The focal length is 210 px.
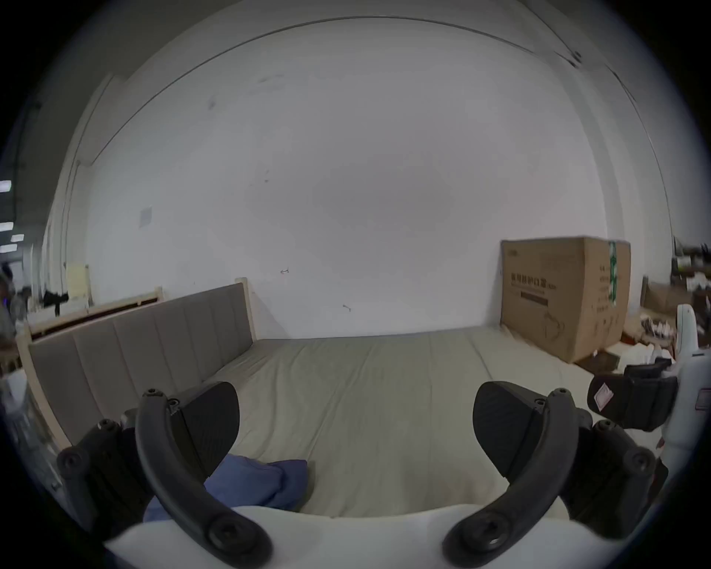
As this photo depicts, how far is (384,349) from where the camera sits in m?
0.931

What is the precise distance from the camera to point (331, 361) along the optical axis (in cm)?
85.3

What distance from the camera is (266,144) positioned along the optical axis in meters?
1.033

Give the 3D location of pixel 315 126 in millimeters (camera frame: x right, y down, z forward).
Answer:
(-240, -944, 1006)

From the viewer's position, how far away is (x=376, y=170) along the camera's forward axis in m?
1.030

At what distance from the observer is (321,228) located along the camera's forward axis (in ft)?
3.581

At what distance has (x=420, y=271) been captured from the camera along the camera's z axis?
3.581 feet

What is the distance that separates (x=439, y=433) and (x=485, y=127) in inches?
62.05

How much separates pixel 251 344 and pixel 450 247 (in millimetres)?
1249

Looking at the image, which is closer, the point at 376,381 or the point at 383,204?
the point at 376,381

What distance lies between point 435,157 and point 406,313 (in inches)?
35.34

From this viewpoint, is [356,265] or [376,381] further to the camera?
[356,265]

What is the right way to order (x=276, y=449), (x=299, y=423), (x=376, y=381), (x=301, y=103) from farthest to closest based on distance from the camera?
(x=301, y=103)
(x=376, y=381)
(x=299, y=423)
(x=276, y=449)

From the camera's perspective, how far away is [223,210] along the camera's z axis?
1.102 metres

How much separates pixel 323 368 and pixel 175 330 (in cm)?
60.4

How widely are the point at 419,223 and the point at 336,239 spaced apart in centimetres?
45.1

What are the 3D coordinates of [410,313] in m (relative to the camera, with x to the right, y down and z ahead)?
(0.301, 0.154, 1.121)

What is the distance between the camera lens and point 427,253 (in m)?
1.077

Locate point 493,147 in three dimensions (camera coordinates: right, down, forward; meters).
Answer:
(0.847, -0.851, 0.935)

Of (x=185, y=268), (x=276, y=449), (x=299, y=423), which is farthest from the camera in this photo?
(x=185, y=268)

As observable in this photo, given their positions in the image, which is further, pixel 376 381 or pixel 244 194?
pixel 244 194

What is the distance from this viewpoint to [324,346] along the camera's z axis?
102.4 centimetres

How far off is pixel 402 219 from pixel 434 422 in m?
0.934
